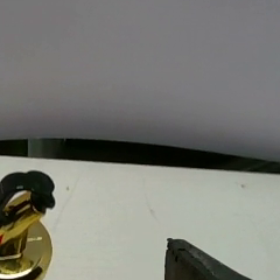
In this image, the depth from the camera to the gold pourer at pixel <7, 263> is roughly 15.6 cm.
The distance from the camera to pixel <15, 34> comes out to 44.7 cm.
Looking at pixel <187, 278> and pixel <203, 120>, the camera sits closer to pixel <187, 278>.
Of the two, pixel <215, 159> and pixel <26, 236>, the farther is pixel <215, 159>.
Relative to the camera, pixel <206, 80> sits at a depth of 53.7 cm.
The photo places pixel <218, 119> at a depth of 58.9 cm.
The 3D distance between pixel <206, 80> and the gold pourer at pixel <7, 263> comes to 41.2 cm.
